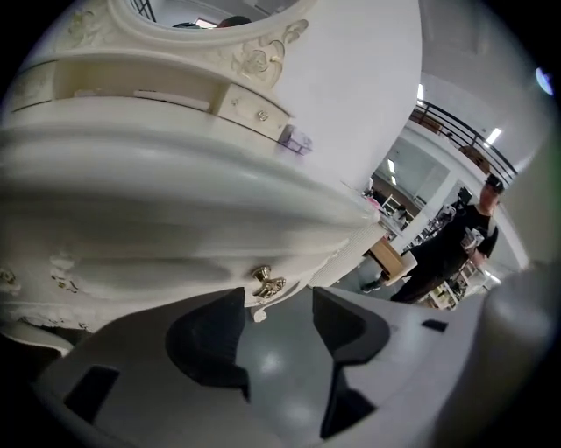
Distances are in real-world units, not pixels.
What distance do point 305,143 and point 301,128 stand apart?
185 mm

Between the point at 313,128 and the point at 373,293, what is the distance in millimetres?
1816

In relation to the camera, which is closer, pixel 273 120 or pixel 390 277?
pixel 273 120

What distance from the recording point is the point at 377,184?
5.31 meters

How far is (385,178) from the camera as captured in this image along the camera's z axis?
5061 mm

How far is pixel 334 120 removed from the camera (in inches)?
19.83

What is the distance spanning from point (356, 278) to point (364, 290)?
19.8 cm

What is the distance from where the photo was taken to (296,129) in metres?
0.32

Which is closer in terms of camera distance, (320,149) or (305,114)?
(305,114)

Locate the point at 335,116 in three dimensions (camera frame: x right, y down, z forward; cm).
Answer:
(26.4, -50.9, 49.1)

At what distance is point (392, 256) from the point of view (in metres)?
0.64

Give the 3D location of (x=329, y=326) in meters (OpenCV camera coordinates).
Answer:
(0.031, 0.064, 0.067)

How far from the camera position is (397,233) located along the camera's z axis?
1.878 ft

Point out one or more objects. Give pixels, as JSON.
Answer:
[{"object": "shut drawer", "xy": [158, 267]}]

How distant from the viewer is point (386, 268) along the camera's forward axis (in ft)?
2.18

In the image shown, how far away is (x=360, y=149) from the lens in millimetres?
787

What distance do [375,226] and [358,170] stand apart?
0.63 metres

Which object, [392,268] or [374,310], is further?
[392,268]
